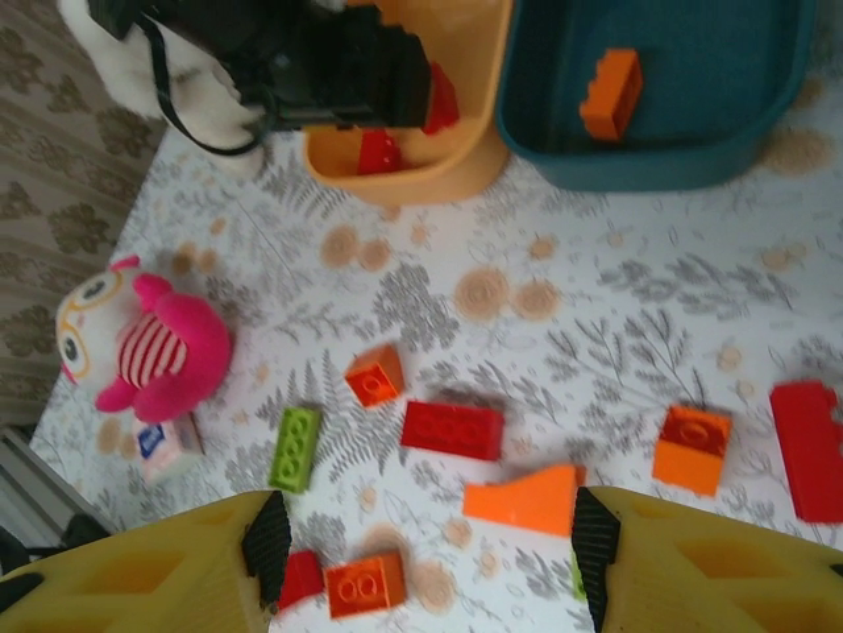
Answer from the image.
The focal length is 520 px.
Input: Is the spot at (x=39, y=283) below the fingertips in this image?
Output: No.
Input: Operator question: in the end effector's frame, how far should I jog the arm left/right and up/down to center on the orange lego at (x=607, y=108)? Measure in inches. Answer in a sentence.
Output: Go 5 in right and 2 in up.
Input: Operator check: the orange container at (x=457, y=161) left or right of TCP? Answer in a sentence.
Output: For the orange container at (x=457, y=161), it's right.
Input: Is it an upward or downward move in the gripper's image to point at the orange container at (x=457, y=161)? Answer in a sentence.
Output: The answer is up.
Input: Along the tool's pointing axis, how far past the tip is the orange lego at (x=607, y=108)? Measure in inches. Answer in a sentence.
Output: I'd say 11 in.
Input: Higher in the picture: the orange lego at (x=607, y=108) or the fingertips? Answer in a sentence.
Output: In the picture, the orange lego at (x=607, y=108) appears higher than the fingertips.
